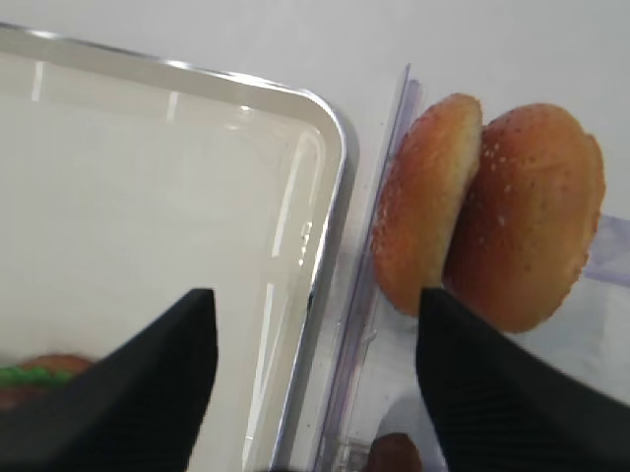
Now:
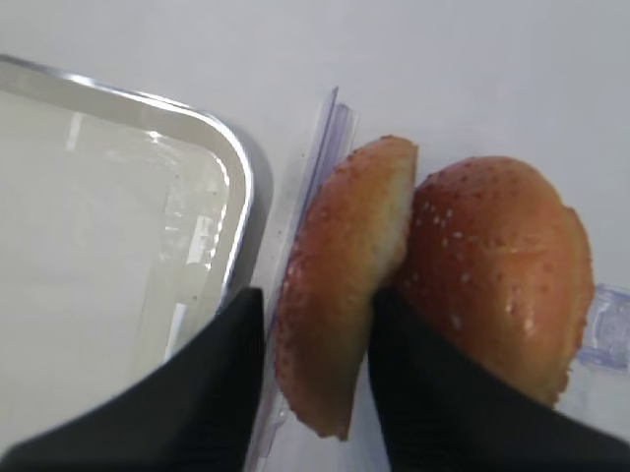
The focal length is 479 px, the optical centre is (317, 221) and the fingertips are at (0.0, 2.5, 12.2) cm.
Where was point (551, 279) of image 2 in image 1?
[570, 182]
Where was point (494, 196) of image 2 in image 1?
[530, 128]
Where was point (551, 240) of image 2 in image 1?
[570, 154]
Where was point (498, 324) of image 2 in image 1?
[532, 217]
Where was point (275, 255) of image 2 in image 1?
[361, 207]
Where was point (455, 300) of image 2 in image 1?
[500, 205]
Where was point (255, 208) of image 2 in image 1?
[345, 167]
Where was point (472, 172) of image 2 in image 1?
[515, 115]
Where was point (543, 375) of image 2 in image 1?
[568, 252]
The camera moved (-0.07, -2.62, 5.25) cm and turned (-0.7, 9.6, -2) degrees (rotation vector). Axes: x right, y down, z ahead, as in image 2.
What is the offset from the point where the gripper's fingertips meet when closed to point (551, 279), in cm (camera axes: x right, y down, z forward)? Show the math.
Match in image 1: (570, 182)
Lens distortion: small
With the camera's turn undone = (570, 182) rotated by (0.7, -9.6, 2) degrees = (476, 186)
Parallax in y = 186 - 279 = -93 px
Pixels from centre = 186 - 221 = -35 px
Depth = (focal length · move down - pixels from centre · move ahead) / parallax = (479 · (-2.62) - (-35) · 5.25) / (-93) = (-1254.98 - (-183.75)) / (-93) = -1071.23 / (-93) = 11.5 cm
Right of the camera = (x - centre x) · depth / focal length = (551 - 317) · 11.5 / 479 = 5.6 cm
Down from the camera = (y - centre y) · depth / focal length = (279 - 221) · 11.5 / 479 = 1.4 cm
From the fingertips = (right, down, depth) - fingertips = (5.6, 1.4, 11.5) - (0.0, 2.5, 12.2) = (5.6, -1.1, -0.7) cm
If I closed now, would that point be between the fingertips? no
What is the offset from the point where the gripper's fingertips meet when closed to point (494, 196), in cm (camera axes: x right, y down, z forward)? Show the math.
Match in image 1: (530, 128)
Lens distortion: small
With the camera's turn undone = (530, 128) rotated by (0.7, -9.6, 2) degrees = (443, 133)
Parallax in y = 133 - 196 = -63 px
Pixels from centre = 133 - 221 = -88 px
Depth = (focal length · move down - pixels from centre · move ahead) / parallax = (479 · (-2.62) - (-88) · 5.25) / (-63) = (-1254.98 - (-462)) / (-63) = -792.98 / (-63) = 12.6 cm
Right of the camera = (x - centre x) · depth / focal length = (494 - 317) · 12.6 / 479 = 4.7 cm
Down from the camera = (y - centre y) · depth / focal length = (196 - 221) · 12.6 / 479 = -0.7 cm
From the fingertips = (right, down, depth) - fingertips = (4.7, -0.7, 12.6) - (0.0, 2.5, 12.2) = (4.7, -3.2, 0.4) cm
If I closed now, would that point be between the fingertips? no
